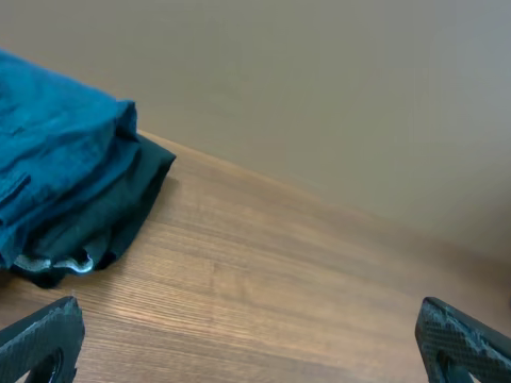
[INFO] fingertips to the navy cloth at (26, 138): 0.251 m
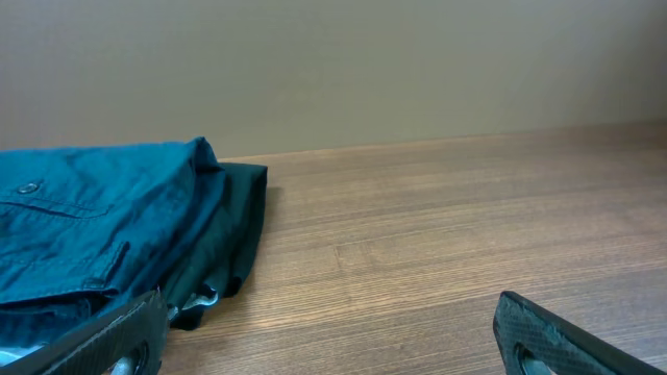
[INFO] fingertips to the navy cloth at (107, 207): 0.275 m
